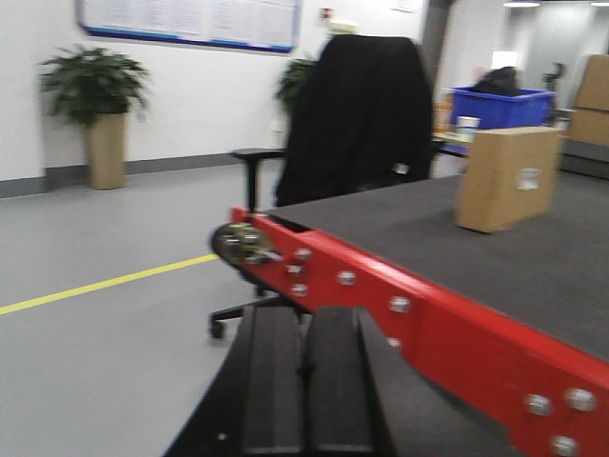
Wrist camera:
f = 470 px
[INFO] measured depth of the spot at pixel x=42, y=433 (feet): 4.3
[INFO] depth at the counter at pixel x=409, y=228 (feet): 2.6
[INFO] the spot at pixel x=127, y=24 depth from viewpoint (feet): 10.6
[INFO] larger camera distance the spot at pixel x=302, y=149 or the spot at pixel x=136, y=267: spot at pixel x=136, y=267
[INFO] camera-to-spot at pixel x=186, y=40 distance (feet): 11.0
[INFO] distant one of the spot at pixel x=380, y=280, the spot at pixel x=366, y=231: spot at pixel x=366, y=231
